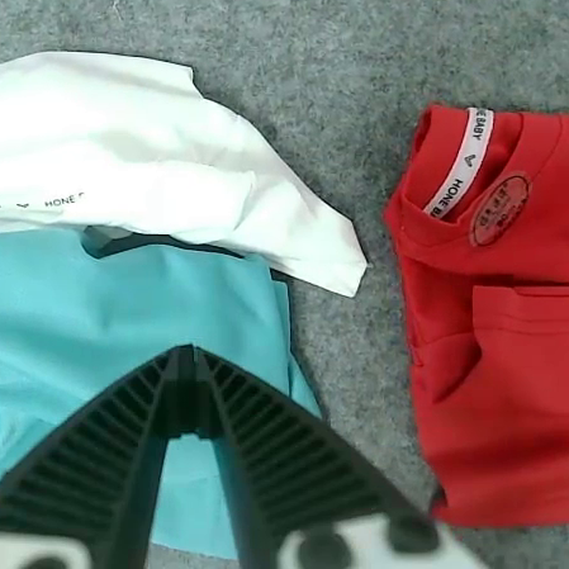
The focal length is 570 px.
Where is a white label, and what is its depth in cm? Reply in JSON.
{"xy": [466, 164], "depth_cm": 24.4}
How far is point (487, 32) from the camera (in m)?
0.27
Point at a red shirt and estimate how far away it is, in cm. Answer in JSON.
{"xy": [517, 276], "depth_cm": 25.5}
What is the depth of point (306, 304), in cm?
27.4
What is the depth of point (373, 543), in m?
0.07
